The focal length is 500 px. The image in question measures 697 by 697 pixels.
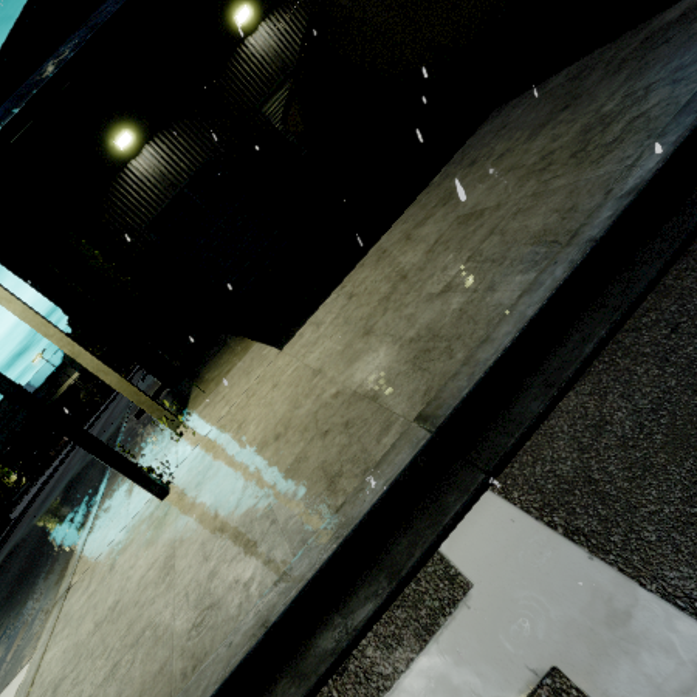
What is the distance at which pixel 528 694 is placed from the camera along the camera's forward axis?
1803mm

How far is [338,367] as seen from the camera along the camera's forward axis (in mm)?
5455

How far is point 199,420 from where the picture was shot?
9160mm

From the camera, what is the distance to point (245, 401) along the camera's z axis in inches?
297

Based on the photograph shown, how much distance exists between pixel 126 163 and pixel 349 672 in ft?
51.1

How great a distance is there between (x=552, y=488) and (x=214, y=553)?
3155 mm

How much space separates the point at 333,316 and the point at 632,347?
15.7 ft

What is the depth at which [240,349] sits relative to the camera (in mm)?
11340

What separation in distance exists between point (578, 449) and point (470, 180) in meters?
5.18

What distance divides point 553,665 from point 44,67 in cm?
1563

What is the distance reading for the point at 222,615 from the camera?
3442 mm

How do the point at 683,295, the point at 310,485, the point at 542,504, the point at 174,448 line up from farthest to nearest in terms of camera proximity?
the point at 174,448 → the point at 310,485 → the point at 683,295 → the point at 542,504

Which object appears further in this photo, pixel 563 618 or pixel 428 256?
pixel 428 256

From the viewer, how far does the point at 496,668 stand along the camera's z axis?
1.98 meters

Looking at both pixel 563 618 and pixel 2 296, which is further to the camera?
pixel 2 296

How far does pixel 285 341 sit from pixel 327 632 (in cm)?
989

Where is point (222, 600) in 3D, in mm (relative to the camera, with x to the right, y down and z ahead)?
(-967, 1930, 3610)

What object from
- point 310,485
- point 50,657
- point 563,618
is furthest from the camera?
point 50,657

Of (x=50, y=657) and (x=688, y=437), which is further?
(x=50, y=657)

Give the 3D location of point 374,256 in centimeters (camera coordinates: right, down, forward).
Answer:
(41, -140, 798)

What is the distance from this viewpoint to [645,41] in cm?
561

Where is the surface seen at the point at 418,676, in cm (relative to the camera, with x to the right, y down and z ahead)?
(34, 158, 222)

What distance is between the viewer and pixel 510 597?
218cm
